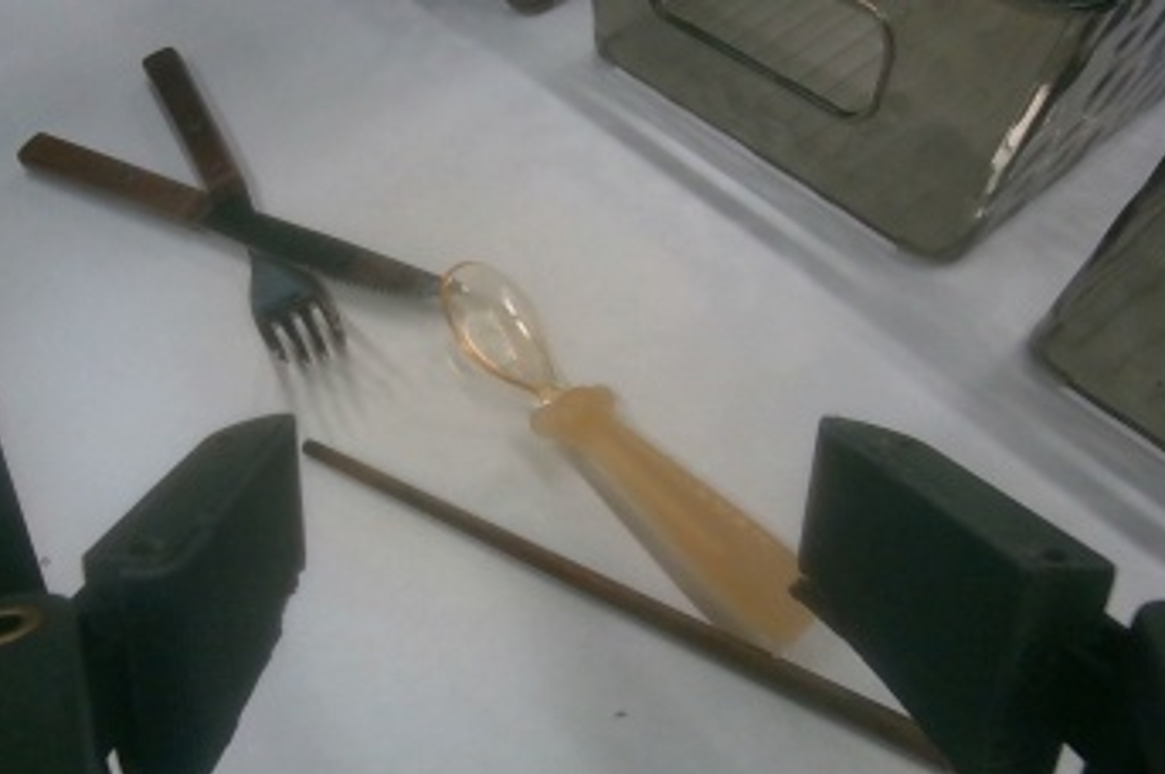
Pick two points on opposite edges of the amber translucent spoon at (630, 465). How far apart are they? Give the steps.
Physical span ≈ 13.9 cm
Opposite edges: (444, 279), (799, 634)
Span in pixels = sqrt((799 - 444)^2 + (634 - 279)^2) = 502 px
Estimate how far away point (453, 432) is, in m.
0.204
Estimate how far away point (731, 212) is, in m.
0.228
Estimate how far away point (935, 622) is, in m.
0.075
